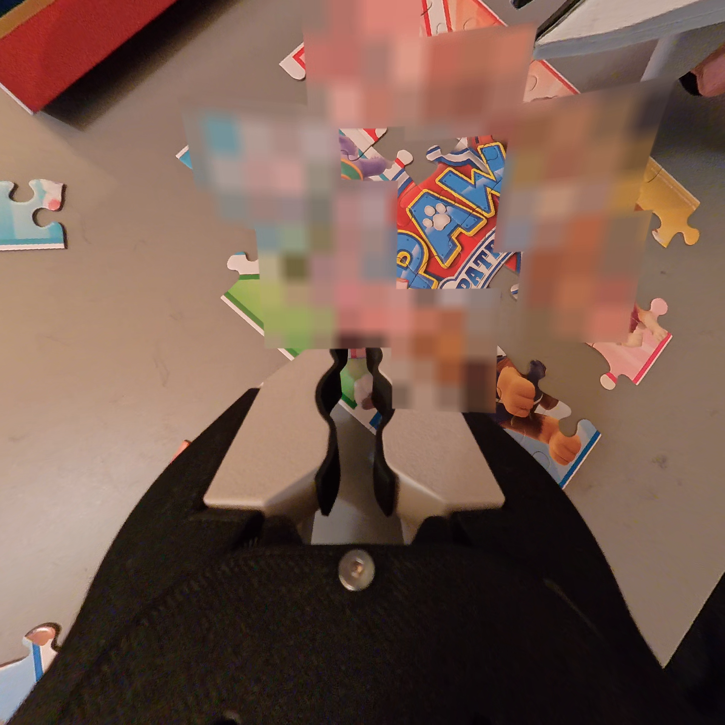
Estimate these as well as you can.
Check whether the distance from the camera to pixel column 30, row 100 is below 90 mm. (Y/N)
N.
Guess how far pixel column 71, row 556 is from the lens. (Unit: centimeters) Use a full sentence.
Measured from the camera, pixel column 71, row 556 is 13.4 cm away.
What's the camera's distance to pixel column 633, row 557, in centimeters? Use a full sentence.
Pixel column 633, row 557 appears at a camera distance of 16.1 cm.
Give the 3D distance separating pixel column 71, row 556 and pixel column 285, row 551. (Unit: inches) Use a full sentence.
The 3D distance between pixel column 71, row 556 and pixel column 285, row 551 comes to 6.0 in.
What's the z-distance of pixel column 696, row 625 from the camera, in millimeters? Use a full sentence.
The camera is separated from pixel column 696, row 625 by 177 mm.
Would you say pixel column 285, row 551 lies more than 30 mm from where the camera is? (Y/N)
Y.
